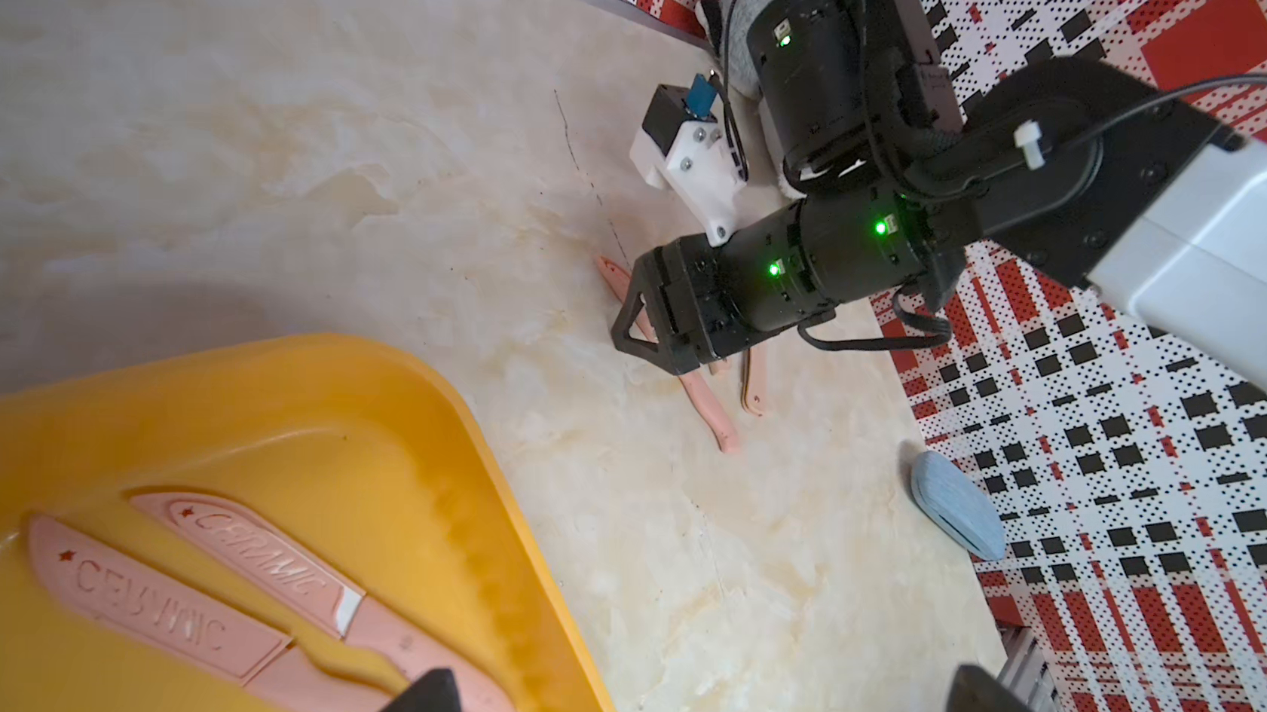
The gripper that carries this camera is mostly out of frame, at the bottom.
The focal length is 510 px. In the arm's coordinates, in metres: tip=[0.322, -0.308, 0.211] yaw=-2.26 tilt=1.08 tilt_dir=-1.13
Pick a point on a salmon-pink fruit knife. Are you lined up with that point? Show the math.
Salmon-pink fruit knife: at (238, 538)
Going straight down, the gripper lands at: (434, 681)
Error right in the picture ≈ -0.084 m
Error up in the picture ≈ 0.050 m
Picture right, in the arm's axes = (cos(yaw), sin(yaw)) = (cos(-2.26), sin(-2.26)) = (-0.636, -0.772)
Picture up, in the arm's axes = (-sin(yaw), cos(yaw)) = (0.772, -0.636)
Move = error right * picture right + error up * picture up = -0.084 * (-0.636, -0.772) + 0.050 * (0.772, -0.636) = (0.092, 0.033) m
Goal = tip + move = (0.322, -0.308) + (0.092, 0.033) = (0.414, -0.275) m
Distance to move = sqrt(0.092^2 + 0.033^2) = 0.098 m
Lined up (within 0.02 m)? 0.098 >= 0.02, so no
